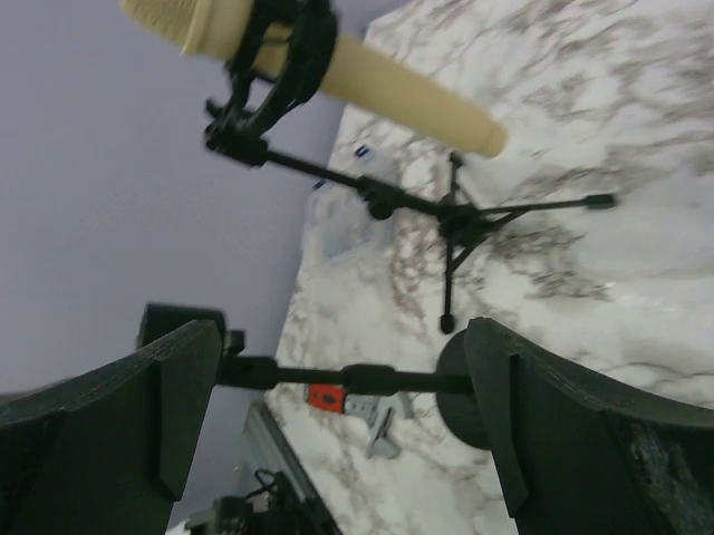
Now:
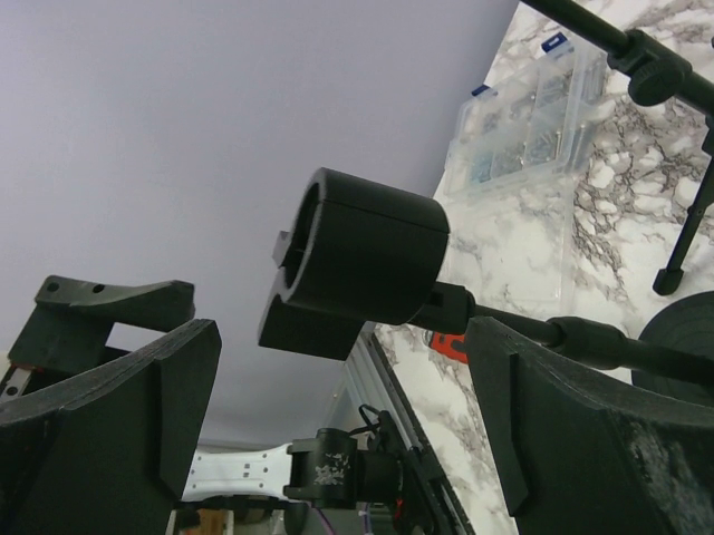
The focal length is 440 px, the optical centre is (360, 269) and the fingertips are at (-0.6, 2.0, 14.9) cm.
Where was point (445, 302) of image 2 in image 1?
[255, 369]
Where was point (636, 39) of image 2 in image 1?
[364, 182]
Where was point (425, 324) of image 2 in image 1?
[247, 385]
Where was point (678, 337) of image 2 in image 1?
[453, 364]
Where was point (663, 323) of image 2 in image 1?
[446, 355]
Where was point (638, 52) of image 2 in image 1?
[368, 189]
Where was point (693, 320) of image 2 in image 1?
[459, 350]
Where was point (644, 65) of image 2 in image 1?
[372, 196]
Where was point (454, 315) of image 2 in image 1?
[263, 377]
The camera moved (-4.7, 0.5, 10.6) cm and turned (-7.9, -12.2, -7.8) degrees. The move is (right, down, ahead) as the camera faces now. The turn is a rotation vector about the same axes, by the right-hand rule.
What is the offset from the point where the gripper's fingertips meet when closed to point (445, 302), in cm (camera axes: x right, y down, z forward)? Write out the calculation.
Same point in image 1: (255, 369)
Lens distortion: small
Without the rotation = (255, 369) rotated by (7.9, 12.2, 7.8) degrees = (344, 297)
Disparity in x = 344 − 445 = -101 px
Pixels from centre = 344 − 360 = -16 px
Depth = (focal length × move right − pixels from centre × move ahead) / disparity = (440 × (-4.7) − (-16) × 10.6) / (-101) = (-2068 − (-169.6)) / (-101) = -1898.4 / (-101) = 18.8 cm
Right of the camera = (x − centre x) × depth / focal length = (445 − 360) × 18.8 / 440 = 3.6 cm
Down from the camera = (y − centre y) × depth / focal length = (302 − 269) × 18.8 / 440 = 1.4 cm
Offset = (right, down, depth) − fingertips = (3.6, 1.4, 18.8) − (-0.6, 2.0, 14.9) = (4.2, -0.6, 3.9) cm
If I closed now, would that point be between the fingertips? no
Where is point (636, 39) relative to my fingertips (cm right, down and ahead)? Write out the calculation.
Same point in image 1: (364, 182)
Lens distortion: small
Without the rotation = (364, 182) rotated by (7.9, 12.2, 7.8) degrees = (478, 121)
Disparity in x = 478 − 636 = -158 px
Pixels from centre = 478 − 360 = 118 px
Depth = (focal length × move right − pixels from centre × move ahead) / disparity = (440 × (-4.7) − 118 × 10.6) / (-158) = (-2068 − 1250.8) / (-158) = -3318.8 / (-158) = 21.0 cm
Right of the camera ≈ 13.4 cm
Down from the camera ≈ -11.2 cm
Offset = (right, down, depth) − fingertips = (13.4, -11.2, 21.0) − (-0.6, 2.0, 14.9) = (14.0, -13.2, 6.1) cm
If I closed now, would that point be between the fingertips? no
